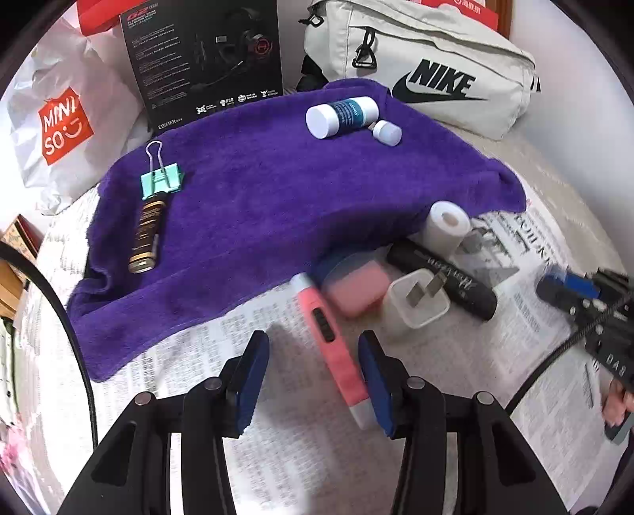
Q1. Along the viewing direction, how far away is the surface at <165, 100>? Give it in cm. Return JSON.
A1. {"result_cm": 23.2}

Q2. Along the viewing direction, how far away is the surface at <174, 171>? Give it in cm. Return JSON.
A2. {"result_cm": 18.1}

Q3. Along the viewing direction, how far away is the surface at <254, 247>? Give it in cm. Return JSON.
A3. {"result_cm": 11.2}

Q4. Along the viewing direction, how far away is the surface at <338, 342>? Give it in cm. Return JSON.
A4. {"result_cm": 11.1}

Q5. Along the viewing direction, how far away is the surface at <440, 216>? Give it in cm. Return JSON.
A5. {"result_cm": 13.2}

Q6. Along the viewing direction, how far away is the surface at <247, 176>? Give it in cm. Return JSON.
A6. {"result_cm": 19.1}

